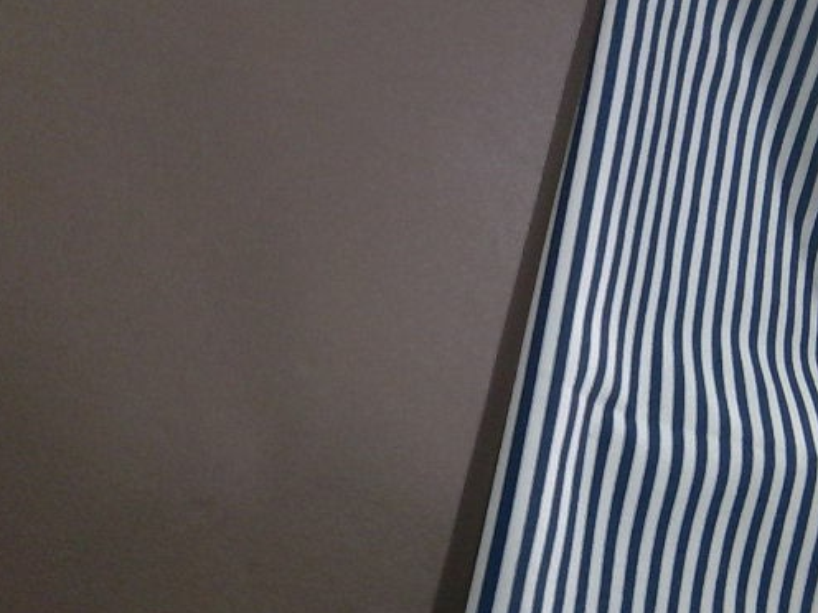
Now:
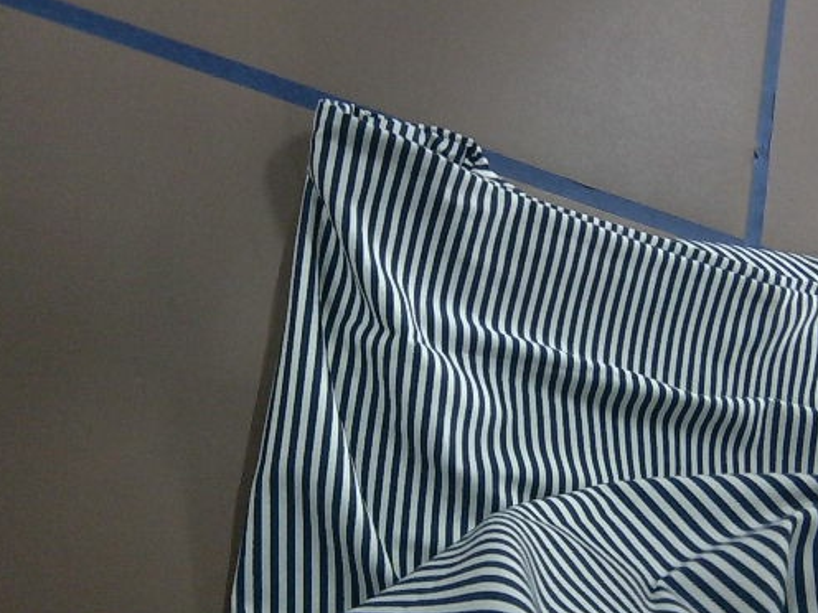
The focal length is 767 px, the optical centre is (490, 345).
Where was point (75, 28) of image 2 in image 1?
out of view
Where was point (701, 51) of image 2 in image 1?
out of view
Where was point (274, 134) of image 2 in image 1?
out of view
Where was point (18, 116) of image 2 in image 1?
out of view
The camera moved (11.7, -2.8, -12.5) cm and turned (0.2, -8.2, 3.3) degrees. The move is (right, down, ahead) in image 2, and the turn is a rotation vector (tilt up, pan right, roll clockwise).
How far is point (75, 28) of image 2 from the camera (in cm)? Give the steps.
In image 1: out of view, so can't triangulate
Depth ≈ 31.3 cm
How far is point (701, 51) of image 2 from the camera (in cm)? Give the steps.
In image 1: out of view, so can't triangulate
Depth ≈ 40.3 cm
